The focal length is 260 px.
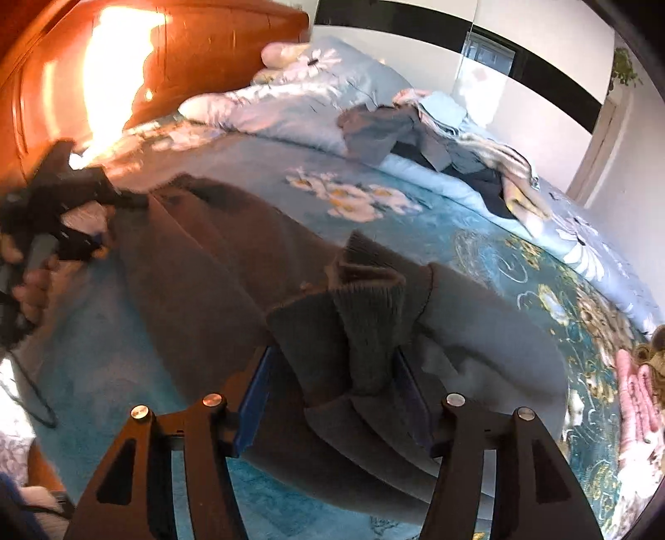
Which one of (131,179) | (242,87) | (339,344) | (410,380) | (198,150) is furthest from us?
(242,87)

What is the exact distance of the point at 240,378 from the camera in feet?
0.28

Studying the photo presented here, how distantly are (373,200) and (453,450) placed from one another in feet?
1.22

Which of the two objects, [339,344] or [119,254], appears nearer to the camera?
[339,344]

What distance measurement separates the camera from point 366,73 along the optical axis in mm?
737

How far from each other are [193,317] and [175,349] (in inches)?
0.99

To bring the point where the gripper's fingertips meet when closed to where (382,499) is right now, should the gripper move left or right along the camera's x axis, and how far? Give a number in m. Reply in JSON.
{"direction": "right", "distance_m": 0.025}

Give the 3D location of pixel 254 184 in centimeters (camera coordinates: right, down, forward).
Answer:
(-12.1, -15.9, 36.2)

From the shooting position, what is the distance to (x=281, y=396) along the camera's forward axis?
0.404ft

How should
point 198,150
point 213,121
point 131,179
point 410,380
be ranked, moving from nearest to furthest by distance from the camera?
point 410,380, point 131,179, point 198,150, point 213,121

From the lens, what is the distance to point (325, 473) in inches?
4.11

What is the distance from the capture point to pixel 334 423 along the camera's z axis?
10.9 cm

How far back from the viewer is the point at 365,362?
0.352ft

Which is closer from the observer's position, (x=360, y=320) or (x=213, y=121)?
(x=360, y=320)

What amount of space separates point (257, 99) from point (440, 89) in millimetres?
1305

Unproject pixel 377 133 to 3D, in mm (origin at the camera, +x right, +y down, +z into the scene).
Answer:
(83, -283, 405)

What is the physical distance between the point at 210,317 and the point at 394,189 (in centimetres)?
38.1

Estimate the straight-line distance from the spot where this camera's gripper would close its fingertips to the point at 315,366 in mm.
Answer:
16

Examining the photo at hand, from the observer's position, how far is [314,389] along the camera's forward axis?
0.386 ft

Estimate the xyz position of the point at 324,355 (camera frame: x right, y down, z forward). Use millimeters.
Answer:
(-4, 32, 116)

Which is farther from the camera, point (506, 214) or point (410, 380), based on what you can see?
point (506, 214)

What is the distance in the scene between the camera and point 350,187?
1.303 ft

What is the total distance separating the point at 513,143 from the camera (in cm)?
115.7

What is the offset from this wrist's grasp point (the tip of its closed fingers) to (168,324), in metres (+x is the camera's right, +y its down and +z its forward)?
(-0.114, -0.011, 0.018)

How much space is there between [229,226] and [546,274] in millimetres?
505

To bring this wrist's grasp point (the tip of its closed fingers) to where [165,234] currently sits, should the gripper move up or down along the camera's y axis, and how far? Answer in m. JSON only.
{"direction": "up", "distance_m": 0.081}

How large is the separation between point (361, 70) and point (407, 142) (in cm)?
67.1
